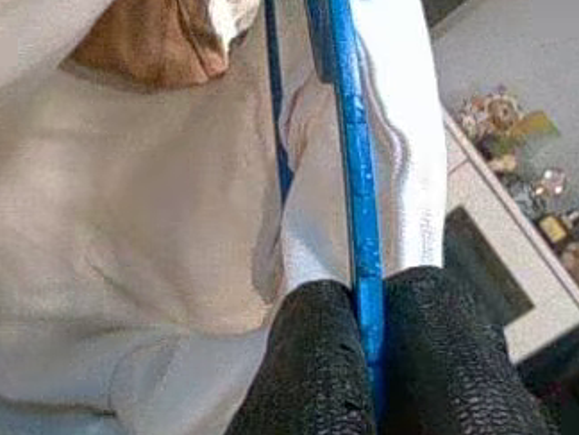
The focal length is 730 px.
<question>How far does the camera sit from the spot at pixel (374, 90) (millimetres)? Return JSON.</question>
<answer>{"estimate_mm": 118}</answer>
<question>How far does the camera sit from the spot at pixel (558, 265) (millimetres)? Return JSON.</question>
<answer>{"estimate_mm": 1220}</answer>
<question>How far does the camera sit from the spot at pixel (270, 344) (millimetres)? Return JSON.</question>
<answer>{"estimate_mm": 82}</answer>
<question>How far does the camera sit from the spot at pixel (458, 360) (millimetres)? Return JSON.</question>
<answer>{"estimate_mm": 72}</answer>
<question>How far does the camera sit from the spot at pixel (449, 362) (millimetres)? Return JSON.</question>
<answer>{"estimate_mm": 71}</answer>
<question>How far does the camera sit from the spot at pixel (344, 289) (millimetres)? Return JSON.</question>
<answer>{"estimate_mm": 90}</answer>
